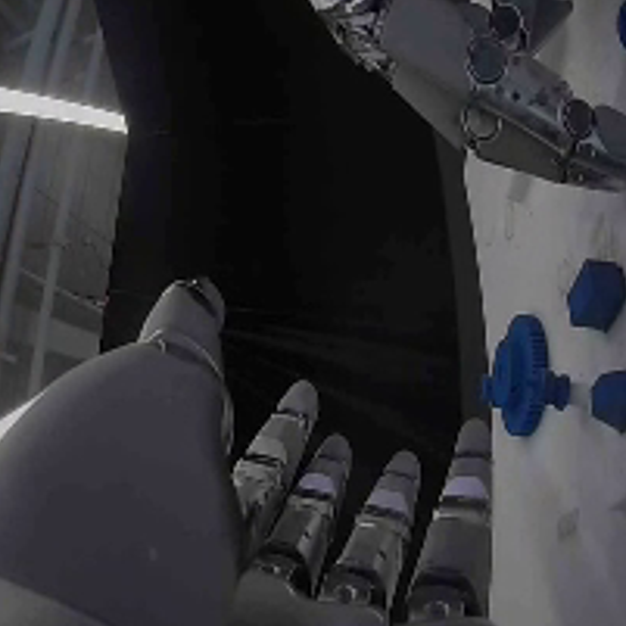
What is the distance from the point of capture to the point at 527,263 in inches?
10.76

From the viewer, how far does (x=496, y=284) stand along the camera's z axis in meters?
0.33

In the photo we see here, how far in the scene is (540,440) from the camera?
236mm

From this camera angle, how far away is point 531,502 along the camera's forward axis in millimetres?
238
